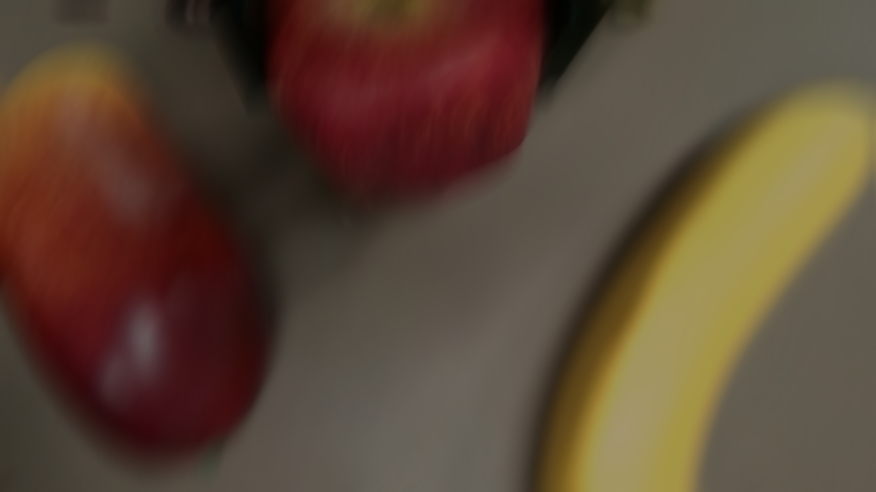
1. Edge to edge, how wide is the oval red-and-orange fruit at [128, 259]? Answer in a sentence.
I'd estimate 6 cm.
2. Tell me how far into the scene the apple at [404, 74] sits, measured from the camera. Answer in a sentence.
That's 13 cm.
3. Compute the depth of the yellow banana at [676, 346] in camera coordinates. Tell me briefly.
Somewhere near 16 cm.
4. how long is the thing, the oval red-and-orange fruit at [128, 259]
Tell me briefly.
11 cm.
